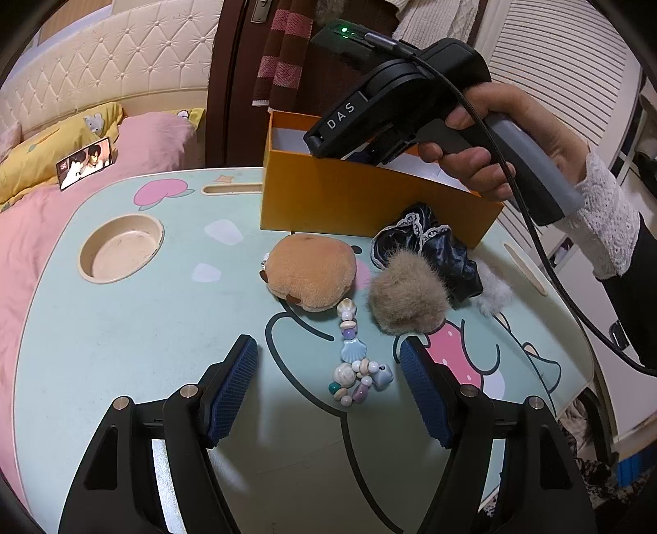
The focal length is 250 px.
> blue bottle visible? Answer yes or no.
no
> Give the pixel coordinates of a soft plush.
x=310, y=275
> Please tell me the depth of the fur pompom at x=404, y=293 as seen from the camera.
124 millimetres
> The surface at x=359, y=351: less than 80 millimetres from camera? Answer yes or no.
no
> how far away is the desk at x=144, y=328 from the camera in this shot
111 millimetres
